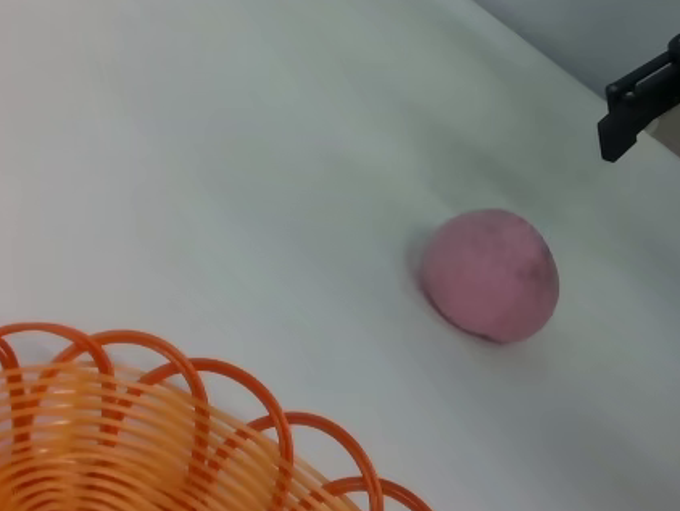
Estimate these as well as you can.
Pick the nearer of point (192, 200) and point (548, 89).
point (192, 200)
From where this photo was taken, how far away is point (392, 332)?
approximately 429 millimetres
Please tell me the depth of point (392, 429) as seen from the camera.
approximately 389 millimetres
